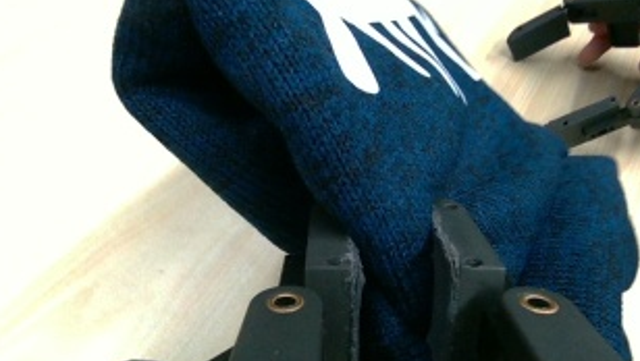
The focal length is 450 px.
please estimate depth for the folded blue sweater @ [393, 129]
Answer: 98 mm or so.
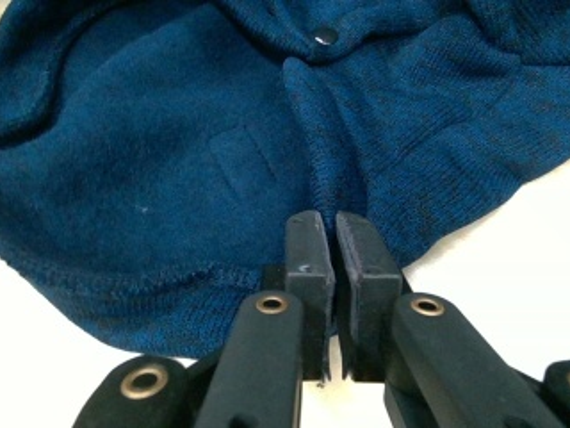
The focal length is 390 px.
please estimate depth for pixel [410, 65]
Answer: 176 mm or so.
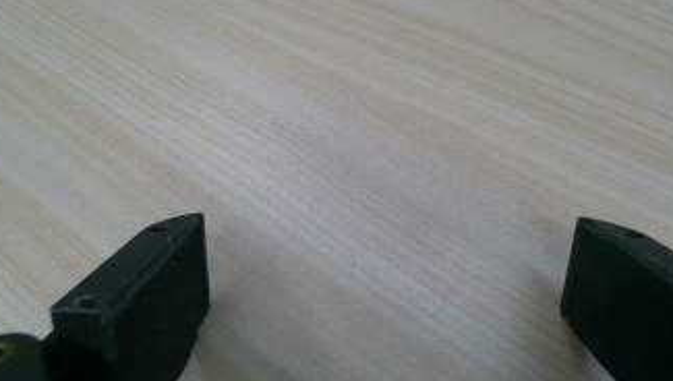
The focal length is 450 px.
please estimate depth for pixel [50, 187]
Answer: 124 mm or so.
